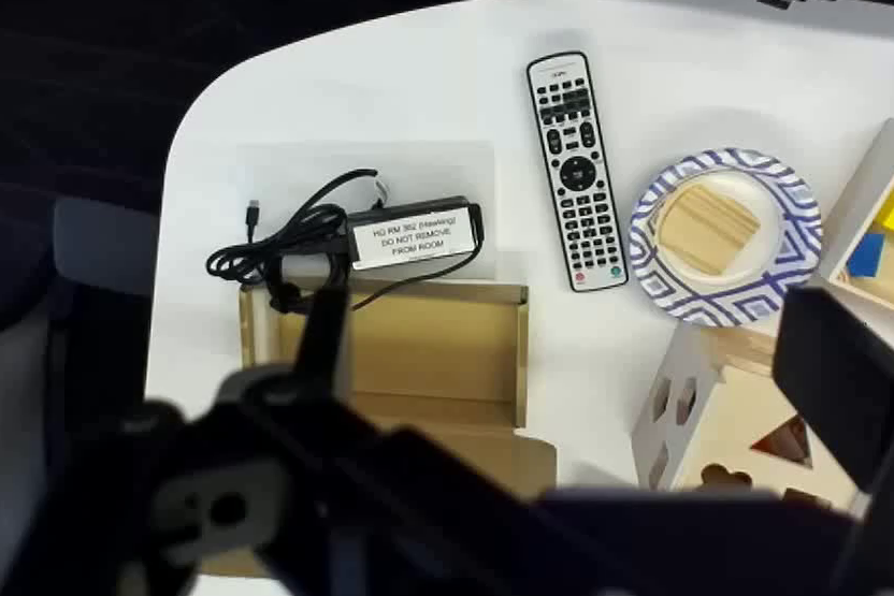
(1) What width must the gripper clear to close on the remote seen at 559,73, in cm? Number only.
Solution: 5
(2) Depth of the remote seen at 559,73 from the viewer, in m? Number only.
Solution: 0.65
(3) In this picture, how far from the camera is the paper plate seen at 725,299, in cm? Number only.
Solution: 68
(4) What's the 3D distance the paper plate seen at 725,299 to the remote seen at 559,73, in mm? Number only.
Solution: 241
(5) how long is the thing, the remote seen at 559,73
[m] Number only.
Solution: 0.21
